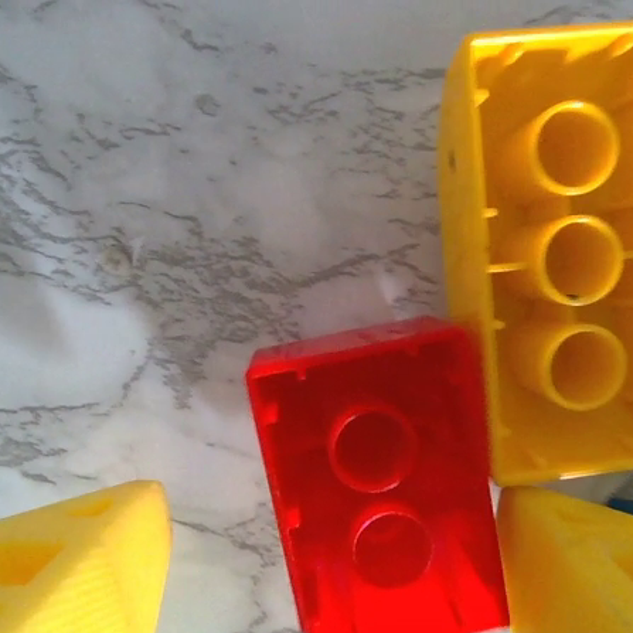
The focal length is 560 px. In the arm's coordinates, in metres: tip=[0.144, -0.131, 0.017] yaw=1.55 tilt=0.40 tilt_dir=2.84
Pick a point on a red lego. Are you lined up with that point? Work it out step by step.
Red lego: at (371, 421)
Where the gripper would land: (332, 510)
Gap right in the image ≈ 0.005 m
Gap up in the image ≈ 0.018 m
Image right, in the arm's axes = (cos(yaw), sin(yaw)) = (cos(1.55), sin(1.55)) = (0.021, 1.000)
Image up, in the arm's axes = (-sin(yaw), cos(yaw)) = (-1.000, 0.021)
Move = gap right · image right + gap up · image up = 0.005 · (0.021, 1.000) + 0.018 · (-1.000, 0.021) = (-0.018, 0.005) m
Goal = tip + move = (0.144, -0.131) + (-0.018, 0.005) = (0.126, -0.126) m
Length of the move = √((-0.018)² + 0.005²) = 0.019 m
Lined up (within 0.02 m)? 0.019 < 0.02, so yes
